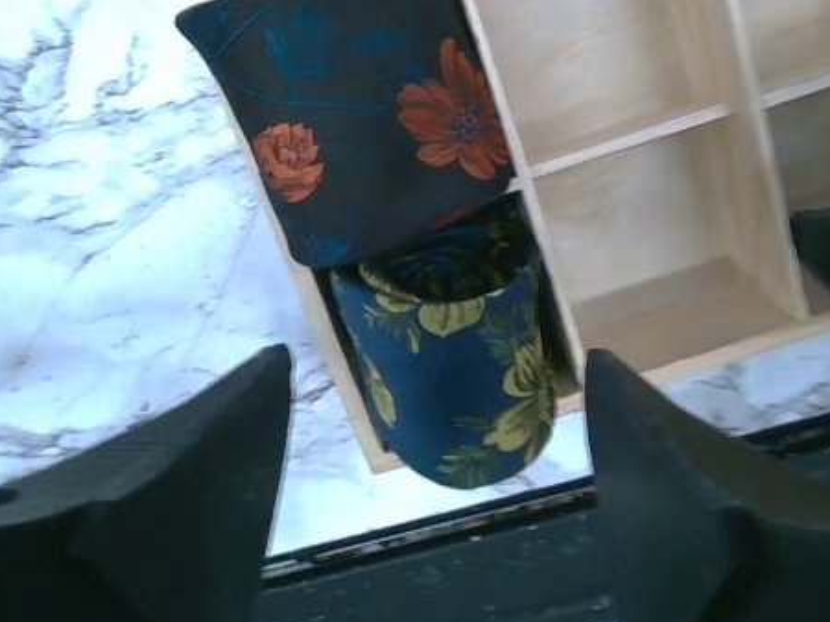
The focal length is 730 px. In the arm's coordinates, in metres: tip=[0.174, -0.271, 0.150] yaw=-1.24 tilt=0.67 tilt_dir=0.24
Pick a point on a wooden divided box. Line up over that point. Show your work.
Wooden divided box: at (736, 19)
Going straight down, the gripper lands at: (433, 311)
Offset right in the image: about 0.094 m
Offset up in the image: about 0.080 m
Image right, in the arm's axes = (cos(yaw), sin(yaw)) = (cos(-1.24), sin(-1.24)) = (0.325, -0.946)
Image up, in the arm's axes = (-sin(yaw), cos(yaw)) = (0.946, 0.325)
Move = offset right * image right + offset up * image up = 0.094 * (0.325, -0.946) + 0.080 * (0.946, 0.325) = (0.106, -0.063) m
Goal = tip + move = (0.174, -0.271) + (0.106, -0.063) = (0.280, -0.334) m
Length of the move = sqrt(0.106^2 + (-0.063)^2) = 0.123 m
Lined up already (within 0.02 m)? 0.123 >= 0.02, so no
